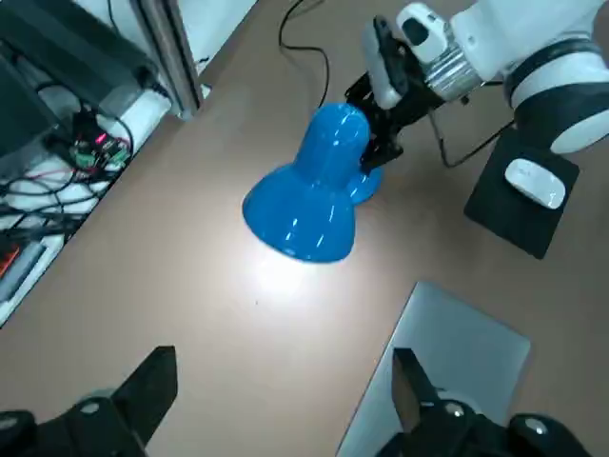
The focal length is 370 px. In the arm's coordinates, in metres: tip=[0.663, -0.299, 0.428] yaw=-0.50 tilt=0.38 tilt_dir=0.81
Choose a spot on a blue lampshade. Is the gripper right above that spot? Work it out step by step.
Blue lampshade: at (309, 200)
Where the gripper would land: (277, 333)
Error right in the picture ≈ 0.023 m
Error up in the picture ≈ 0.117 m
Picture right, in the arm's axes = (cos(yaw), sin(yaw)) = (cos(-0.50), sin(-0.50)) = (0.878, -0.479)
Picture up, in the arm's axes = (-sin(yaw), cos(yaw)) = (0.479, 0.878)
Move = error right × picture right + error up × picture up = 0.023 × (0.878, -0.479) + 0.117 × (0.479, 0.878) = (0.076, 0.092) m
Goal = tip + move = (0.663, -0.299) + (0.076, 0.092) = (0.739, -0.207) m
Length of the move = √(0.076² + 0.092²) = 0.119 m
Lined up (within 0.02 m)? 0.119 ≥ 0.02, so no
